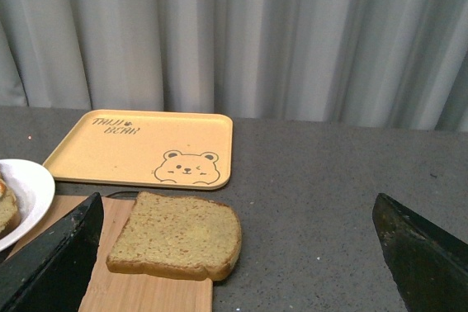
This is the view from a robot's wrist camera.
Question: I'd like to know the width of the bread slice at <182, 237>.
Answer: 14.1cm

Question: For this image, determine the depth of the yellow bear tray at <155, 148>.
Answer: 60.7cm

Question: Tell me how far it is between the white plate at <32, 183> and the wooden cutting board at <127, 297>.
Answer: 24.2cm

